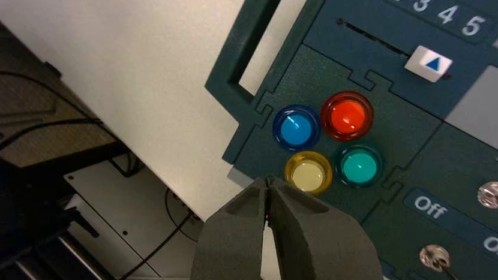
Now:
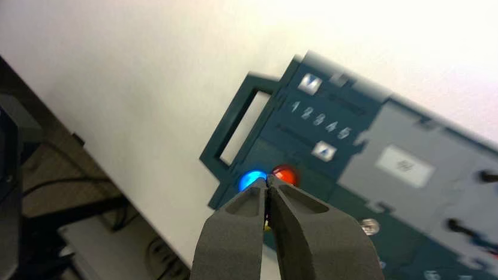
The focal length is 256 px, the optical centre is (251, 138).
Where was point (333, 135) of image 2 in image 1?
[451, 31]
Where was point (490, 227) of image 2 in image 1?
out of view
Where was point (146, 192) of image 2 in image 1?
[145, 137]
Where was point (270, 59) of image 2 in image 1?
out of view
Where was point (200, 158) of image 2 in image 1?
[206, 85]
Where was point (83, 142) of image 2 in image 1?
[60, 74]
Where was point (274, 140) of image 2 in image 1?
[331, 47]
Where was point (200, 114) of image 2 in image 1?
[206, 24]
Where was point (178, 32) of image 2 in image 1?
out of view
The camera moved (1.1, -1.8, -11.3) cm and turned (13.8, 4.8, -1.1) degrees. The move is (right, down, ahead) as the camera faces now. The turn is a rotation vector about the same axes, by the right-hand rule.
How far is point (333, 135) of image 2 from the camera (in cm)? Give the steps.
In image 1: (451, 31)
Lens distortion: small
Without the rotation = (451, 31) rotated by (-13.8, -4.8, 1.1) degrees = (409, 105)
Disparity in x = 409 - 333 = 76 px
Pixels from centre = 409 - 251 = 158 px
Depth = (focal length * move right - pixels from centre * move ahead) / disparity = (256 * 1.1 - 158 * (-11.3)) / 76 = (281.6 - (-1785.4)) / 76 = 2067 / 76 = 27.2 cm
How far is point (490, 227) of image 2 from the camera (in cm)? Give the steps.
In image 1: out of view, so can't triangulate
Estimated depth: about 24.5 cm
